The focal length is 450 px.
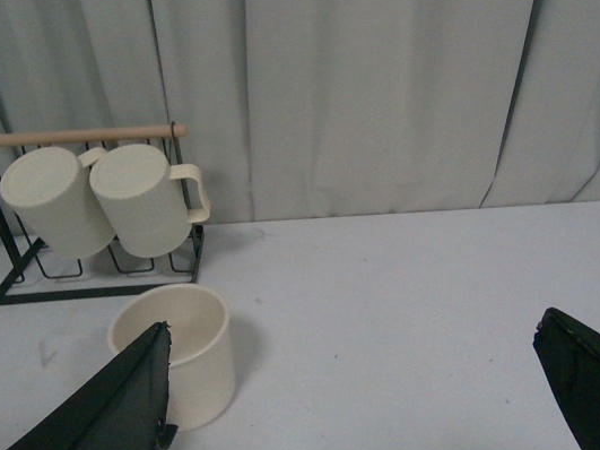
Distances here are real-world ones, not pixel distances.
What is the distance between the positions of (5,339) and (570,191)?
0.766 meters

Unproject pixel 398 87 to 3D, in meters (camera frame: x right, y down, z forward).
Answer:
(0.119, -0.166, 0.542)

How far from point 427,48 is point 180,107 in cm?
29.6

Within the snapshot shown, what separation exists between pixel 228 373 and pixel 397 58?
1.277 feet

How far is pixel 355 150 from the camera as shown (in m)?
0.592

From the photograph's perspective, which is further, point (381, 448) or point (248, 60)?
point (248, 60)

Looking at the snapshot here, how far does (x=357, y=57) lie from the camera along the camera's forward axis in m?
0.515

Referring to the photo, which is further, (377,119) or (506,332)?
(377,119)

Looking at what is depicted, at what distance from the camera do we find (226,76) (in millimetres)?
516

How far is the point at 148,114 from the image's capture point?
1.746 feet

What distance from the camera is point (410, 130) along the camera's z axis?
0.578 m

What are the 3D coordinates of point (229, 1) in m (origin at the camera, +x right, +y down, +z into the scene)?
(-0.074, -0.235, 0.470)

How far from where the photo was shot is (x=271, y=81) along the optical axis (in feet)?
1.705

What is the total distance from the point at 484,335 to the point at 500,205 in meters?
0.282

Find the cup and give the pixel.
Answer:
(182, 349)

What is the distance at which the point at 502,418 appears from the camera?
14.71 inches

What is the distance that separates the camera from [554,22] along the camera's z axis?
497 mm

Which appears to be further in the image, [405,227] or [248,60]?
[405,227]
